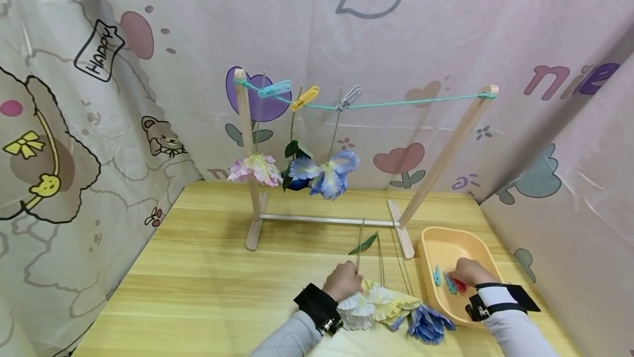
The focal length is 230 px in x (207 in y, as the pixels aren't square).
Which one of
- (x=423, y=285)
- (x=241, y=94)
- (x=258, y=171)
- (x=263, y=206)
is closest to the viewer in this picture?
(x=241, y=94)

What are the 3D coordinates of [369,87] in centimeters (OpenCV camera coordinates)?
(12.1, -22.1, 49.2)

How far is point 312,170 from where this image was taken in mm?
496

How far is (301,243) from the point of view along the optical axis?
61.8cm

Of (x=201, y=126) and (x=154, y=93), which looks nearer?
(x=154, y=93)

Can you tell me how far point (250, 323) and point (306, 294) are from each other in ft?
0.464

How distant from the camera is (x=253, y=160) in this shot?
1.492 feet

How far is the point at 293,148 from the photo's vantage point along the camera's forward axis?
1.494 feet

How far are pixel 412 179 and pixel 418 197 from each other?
0.691ft

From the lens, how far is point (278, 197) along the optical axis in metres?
0.737

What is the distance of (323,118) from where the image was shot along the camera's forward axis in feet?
1.823

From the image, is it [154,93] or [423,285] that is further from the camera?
[423,285]

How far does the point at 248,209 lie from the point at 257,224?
84 millimetres

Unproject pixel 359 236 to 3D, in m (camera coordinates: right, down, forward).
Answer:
(0.131, 0.179, 0.642)

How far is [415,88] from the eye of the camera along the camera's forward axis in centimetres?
49.9

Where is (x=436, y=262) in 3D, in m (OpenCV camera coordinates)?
(0.327, 0.245, 0.601)

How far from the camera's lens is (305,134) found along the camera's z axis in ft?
1.958

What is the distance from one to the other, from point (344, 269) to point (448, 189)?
0.533 m

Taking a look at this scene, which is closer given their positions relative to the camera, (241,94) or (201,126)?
(241,94)

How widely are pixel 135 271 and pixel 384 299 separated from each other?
570 millimetres

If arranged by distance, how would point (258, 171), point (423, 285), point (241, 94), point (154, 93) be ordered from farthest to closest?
point (423, 285) → point (154, 93) → point (258, 171) → point (241, 94)

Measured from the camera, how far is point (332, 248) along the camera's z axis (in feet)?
1.992

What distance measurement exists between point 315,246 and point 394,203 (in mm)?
302
